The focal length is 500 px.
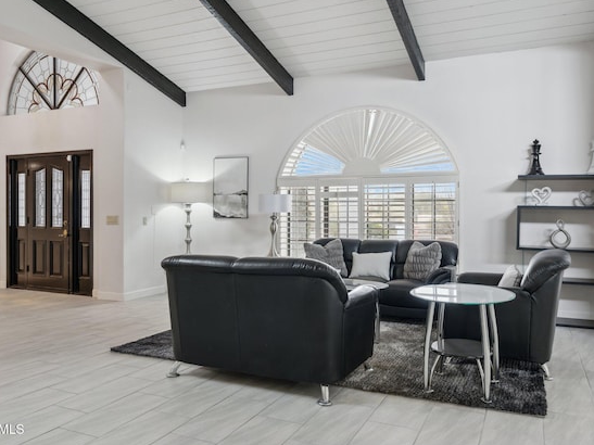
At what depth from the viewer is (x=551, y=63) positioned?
569 cm

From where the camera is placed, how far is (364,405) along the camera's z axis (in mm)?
3047

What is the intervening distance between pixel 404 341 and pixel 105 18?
502cm

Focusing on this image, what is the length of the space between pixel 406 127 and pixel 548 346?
3.53 metres

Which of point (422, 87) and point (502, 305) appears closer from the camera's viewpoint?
point (502, 305)

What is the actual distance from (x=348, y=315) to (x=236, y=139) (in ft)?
15.8

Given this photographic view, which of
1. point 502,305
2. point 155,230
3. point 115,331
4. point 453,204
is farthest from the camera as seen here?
point 155,230

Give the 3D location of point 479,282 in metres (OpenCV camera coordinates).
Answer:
(1.60, 0.53, 4.45)

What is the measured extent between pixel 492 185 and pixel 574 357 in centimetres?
235

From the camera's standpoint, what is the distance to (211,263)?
323 cm

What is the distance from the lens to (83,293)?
720 cm

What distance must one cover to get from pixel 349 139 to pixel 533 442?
4759 mm

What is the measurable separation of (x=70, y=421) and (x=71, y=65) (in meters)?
6.15

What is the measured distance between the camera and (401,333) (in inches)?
190

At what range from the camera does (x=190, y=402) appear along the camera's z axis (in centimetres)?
309

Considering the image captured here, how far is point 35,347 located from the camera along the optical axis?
4.32m

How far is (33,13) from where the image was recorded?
5.43m

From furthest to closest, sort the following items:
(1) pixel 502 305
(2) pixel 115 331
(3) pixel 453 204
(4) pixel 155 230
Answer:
(4) pixel 155 230 → (3) pixel 453 204 → (2) pixel 115 331 → (1) pixel 502 305

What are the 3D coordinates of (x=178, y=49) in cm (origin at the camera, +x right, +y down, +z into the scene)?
(-154, -226, 656)

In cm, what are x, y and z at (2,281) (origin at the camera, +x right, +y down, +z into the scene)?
(-460, 92, 786)

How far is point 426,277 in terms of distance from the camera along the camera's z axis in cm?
546

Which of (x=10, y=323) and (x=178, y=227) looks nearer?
(x=10, y=323)

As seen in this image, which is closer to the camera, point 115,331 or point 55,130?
point 115,331
